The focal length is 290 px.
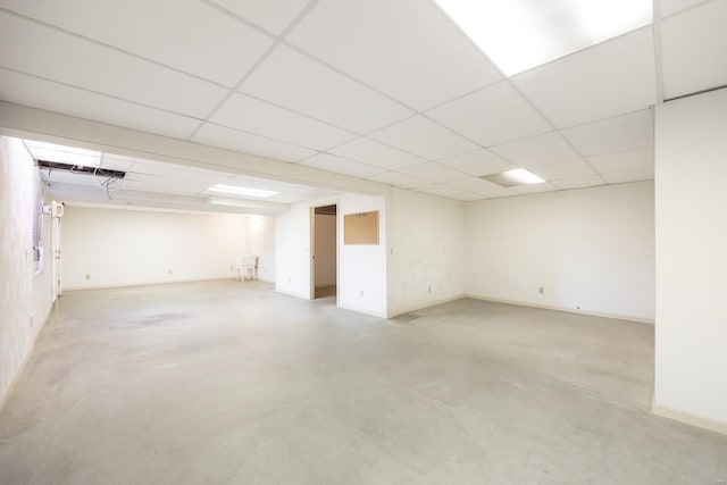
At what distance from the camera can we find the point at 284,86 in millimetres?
1848

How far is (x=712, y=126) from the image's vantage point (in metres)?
1.99

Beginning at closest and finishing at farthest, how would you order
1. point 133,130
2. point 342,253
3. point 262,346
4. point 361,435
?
point 361,435
point 133,130
point 262,346
point 342,253

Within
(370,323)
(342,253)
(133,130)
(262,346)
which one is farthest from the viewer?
(342,253)

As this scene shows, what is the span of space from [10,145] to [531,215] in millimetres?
7482

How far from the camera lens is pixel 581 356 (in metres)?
3.38

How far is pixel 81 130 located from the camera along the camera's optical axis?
2.21m

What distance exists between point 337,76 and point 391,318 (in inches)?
160

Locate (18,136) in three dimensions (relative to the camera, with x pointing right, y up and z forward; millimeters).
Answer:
(-2535, 777, 2109)

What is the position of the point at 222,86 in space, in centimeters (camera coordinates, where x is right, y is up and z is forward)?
(-91, 100, 185)

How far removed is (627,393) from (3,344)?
17.4 feet

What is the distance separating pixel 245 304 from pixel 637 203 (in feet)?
24.8

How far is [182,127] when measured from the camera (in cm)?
243

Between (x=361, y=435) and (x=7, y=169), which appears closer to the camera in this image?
(x=361, y=435)

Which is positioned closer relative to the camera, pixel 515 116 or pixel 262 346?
pixel 515 116

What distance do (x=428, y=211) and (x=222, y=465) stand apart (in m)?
5.17

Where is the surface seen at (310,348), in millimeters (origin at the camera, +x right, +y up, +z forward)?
(-668, -1336, 3629)

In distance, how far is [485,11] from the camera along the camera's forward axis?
129 centimetres

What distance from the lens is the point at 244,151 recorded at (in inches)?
121

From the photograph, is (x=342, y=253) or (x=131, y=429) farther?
(x=342, y=253)

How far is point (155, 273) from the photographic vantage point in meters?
9.20

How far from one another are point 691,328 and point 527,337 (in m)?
2.08

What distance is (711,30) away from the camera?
1400 mm
